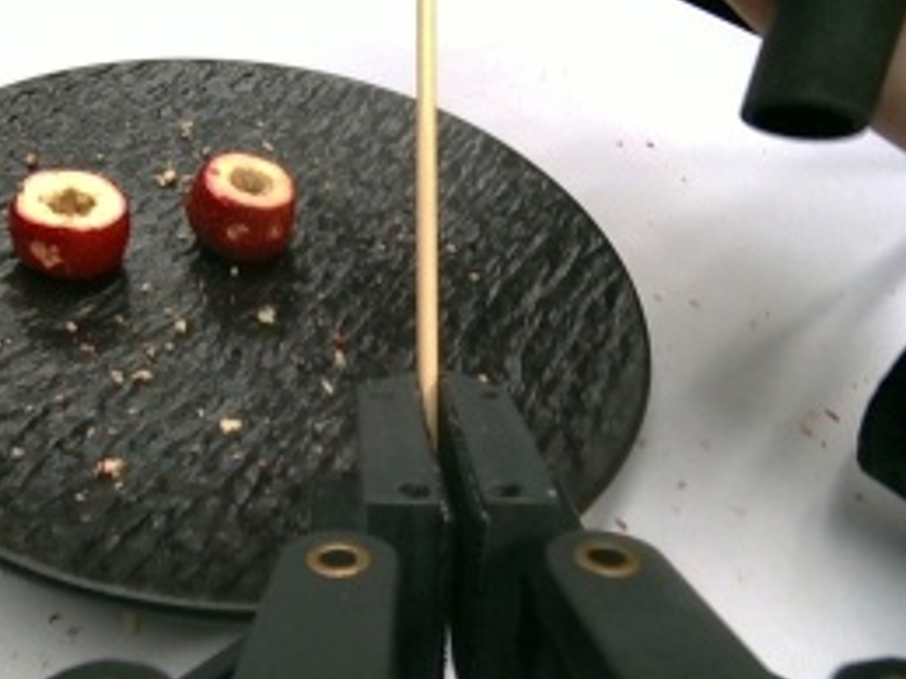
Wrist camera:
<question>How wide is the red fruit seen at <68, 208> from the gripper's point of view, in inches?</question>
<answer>About 1.1 in, judging by the image.</answer>
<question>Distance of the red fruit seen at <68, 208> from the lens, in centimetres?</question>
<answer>That's 19.8 cm.</answer>
